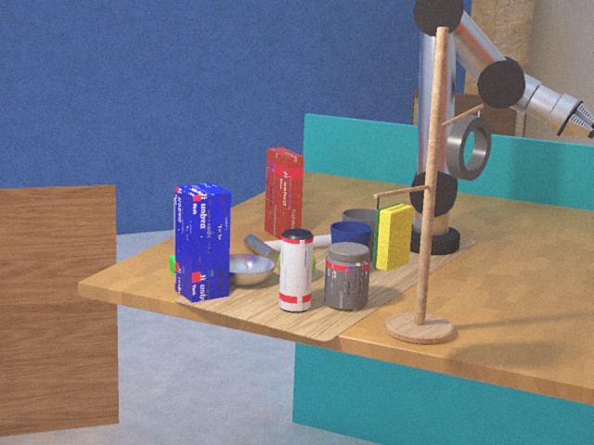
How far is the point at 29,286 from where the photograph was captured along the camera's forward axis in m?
2.588

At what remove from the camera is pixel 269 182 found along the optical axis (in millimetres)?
2018

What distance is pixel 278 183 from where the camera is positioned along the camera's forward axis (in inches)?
77.96

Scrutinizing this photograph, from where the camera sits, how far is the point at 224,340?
3393mm

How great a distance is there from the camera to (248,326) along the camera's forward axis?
5.212 ft

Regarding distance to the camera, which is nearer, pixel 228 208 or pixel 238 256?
pixel 228 208

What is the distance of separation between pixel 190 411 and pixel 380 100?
99.05 inches

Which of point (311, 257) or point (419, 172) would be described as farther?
point (419, 172)

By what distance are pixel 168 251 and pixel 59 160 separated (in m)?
2.591

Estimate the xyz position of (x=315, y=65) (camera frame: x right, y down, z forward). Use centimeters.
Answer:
(8.9, -77.8, 474.7)

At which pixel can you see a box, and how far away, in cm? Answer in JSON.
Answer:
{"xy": [202, 241], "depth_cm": 160.9}

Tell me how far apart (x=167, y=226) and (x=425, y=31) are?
9.761 feet

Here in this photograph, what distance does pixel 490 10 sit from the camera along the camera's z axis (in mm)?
4045

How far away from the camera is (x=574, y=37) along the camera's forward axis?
453.4cm

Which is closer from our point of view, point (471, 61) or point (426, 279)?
point (426, 279)

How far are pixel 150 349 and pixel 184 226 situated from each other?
176.1 cm

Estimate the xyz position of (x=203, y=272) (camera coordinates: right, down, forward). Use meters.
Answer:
(-0.158, 0.084, 1.625)

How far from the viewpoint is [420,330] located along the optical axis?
1519 millimetres
